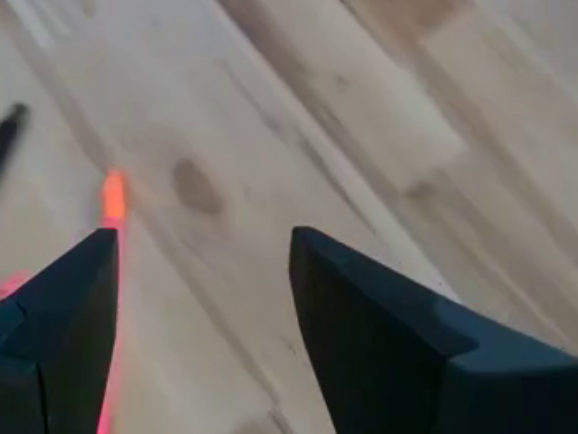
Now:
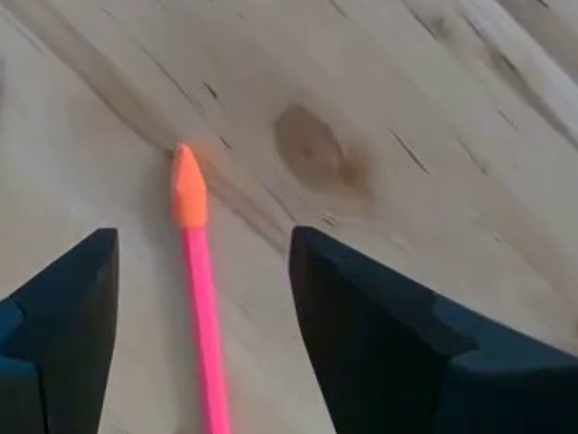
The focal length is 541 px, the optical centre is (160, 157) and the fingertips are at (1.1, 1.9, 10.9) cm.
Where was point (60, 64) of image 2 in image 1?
[61, 117]
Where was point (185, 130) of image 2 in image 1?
[120, 163]
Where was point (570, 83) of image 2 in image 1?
[354, 173]
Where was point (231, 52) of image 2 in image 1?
[155, 124]
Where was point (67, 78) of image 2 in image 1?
[62, 126]
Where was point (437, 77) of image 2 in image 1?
[274, 157]
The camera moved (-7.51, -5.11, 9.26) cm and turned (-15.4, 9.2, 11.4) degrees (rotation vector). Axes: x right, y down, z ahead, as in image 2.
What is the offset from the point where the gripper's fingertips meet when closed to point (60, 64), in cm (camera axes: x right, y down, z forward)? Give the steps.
In image 1: (61, 117)
Lens distortion: small
With the camera's turn undone = (61, 117) rotated by (15.4, -9.2, -11.4) degrees = (-63, -8)
Disparity in x = -63 − 60 = -123 px
Pixels from centre = -63 − 160 = -223 px
Depth = (focal length × move right − pixels from centre × move ahead) / disparity = (541 × (-7.51) − (-223) × 9.26) / (-123) = (-4062.91 − (-2064.98)) / (-123) = -1997.93 / (-123) = 16.2 cm
Right of the camera = (x − centre x) × depth / focal length = (60 − 160) × 16.2 / 541 = -3.0 cm
Down from the camera = (y − centre y) × depth / focal length = (64 − 157) × 16.2 / 541 = -2.8 cm
Offset = (right, down, depth) − fingertips = (-3.0, -2.8, 16.2) − (1.1, 1.9, 10.9) = (-4.1, -4.7, 5.3) cm
Is that point where the fingertips would close? no
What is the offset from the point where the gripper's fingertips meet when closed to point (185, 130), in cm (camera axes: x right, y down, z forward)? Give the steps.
In image 1: (120, 163)
Lens distortion: small
With the camera's turn undone = (120, 163) rotated by (15.4, -9.2, -11.4) degrees = (15, 31)
Disparity in x = 15 − 185 = -170 px
Pixels from centre = 15 − 160 = -145 px
Depth = (focal length × move right − pixels from centre × move ahead) / disparity = (541 × (-7.51) − (-145) × 9.26) / (-170) = (-4062.91 − (-1342.7)) / (-170) = -2720.21 / (-170) = 16.0 cm
Right of the camera = (x − centre x) × depth / focal length = (185 − 160) × 16.0 / 541 = 0.7 cm
Down from the camera = (y − centre y) × depth / focal length = (130 − 157) × 16.0 / 541 = -0.8 cm
Offset = (right, down, depth) − fingertips = (0.7, -0.8, 16.0) − (1.1, 1.9, 10.9) = (-0.4, -2.7, 5.1) cm
Is that point where the fingertips would close? no
